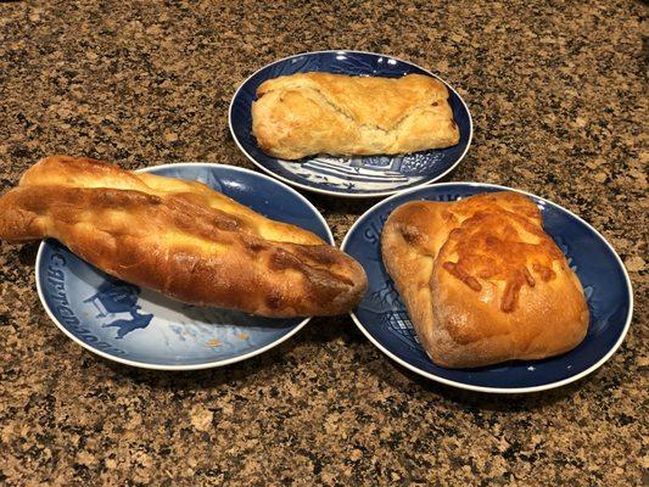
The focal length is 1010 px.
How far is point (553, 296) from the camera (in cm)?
58.5
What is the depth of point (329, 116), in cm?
72.5
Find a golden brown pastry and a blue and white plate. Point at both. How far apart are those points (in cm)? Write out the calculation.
Golden brown pastry: pixel (484, 280), depth ≈ 58.2 cm
Blue and white plate: pixel (164, 317), depth ≈ 61.2 cm
Offset in the image plane ≈ 19.0 cm
Depth offset = 61.2 - 58.2 = 3.0 cm
Distance = sqrt(offset in the image plane^2 + depth offset^2) = sqrt(19.0^2 + 3.0^2) = 19.2 cm
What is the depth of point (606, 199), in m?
0.743
